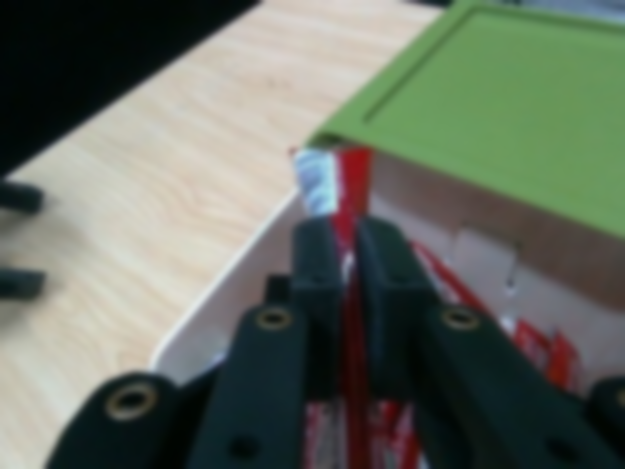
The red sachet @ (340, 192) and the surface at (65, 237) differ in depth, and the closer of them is the red sachet @ (340, 192).
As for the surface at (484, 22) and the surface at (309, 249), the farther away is the surface at (484, 22).
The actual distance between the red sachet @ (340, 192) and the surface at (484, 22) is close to 5.9 in.
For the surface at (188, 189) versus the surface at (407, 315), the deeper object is the surface at (188, 189).
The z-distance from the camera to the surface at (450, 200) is 7.5 in.
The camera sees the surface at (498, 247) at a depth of 7.5 in.
